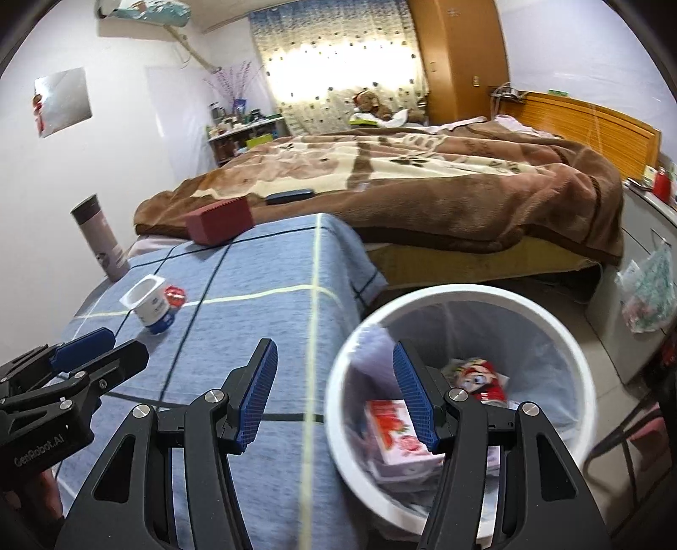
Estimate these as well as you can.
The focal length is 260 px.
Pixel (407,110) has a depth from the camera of 1934 millimeters.
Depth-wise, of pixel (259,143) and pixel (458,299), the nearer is pixel (458,299).
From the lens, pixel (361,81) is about 1971 millimeters away.
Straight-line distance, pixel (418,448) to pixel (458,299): 156 millimeters.
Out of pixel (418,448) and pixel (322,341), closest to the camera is pixel (418,448).
